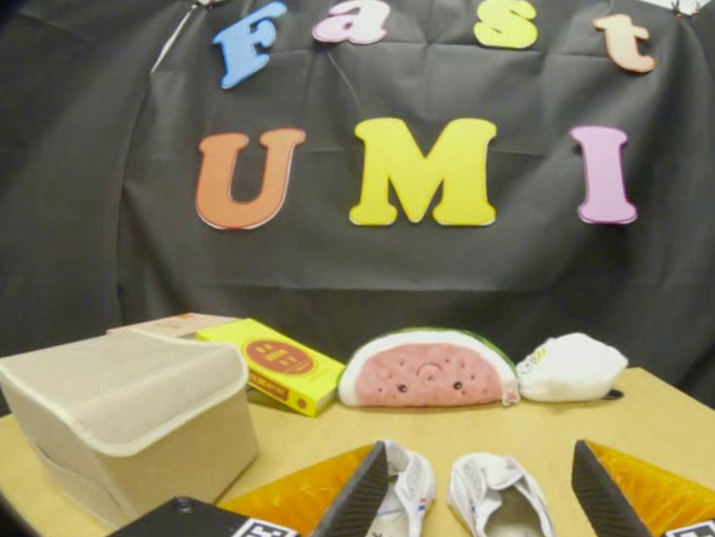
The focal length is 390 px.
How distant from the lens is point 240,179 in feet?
3.405

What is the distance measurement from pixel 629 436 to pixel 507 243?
0.587 metres

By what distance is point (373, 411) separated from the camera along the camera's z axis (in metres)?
0.588

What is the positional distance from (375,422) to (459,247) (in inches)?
20.59

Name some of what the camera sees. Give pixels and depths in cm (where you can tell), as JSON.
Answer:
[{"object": "storage box", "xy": [129, 417]}, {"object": "white pouch", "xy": [571, 368], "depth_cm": 52.4}, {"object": "watermelon-slice plush", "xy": [428, 372], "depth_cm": 57.6}, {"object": "yellow box", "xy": [276, 363], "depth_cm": 64.1}]

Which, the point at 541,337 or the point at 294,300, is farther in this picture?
the point at 294,300

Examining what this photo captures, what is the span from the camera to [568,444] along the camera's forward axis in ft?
1.325

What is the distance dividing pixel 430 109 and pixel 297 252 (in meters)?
0.536

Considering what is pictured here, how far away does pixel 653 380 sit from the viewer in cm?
57.3

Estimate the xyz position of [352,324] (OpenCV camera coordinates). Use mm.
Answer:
(-15, 152, 935)

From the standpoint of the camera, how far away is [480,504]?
9.80 inches

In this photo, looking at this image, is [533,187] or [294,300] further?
[294,300]

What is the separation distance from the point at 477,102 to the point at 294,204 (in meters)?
0.562

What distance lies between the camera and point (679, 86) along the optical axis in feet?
2.349

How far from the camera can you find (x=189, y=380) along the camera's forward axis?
1.176ft

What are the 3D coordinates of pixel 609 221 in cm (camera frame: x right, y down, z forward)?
(59.9, -13.9, 78.6)

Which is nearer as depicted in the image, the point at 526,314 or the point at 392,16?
the point at 526,314

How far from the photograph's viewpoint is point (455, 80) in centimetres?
90.8
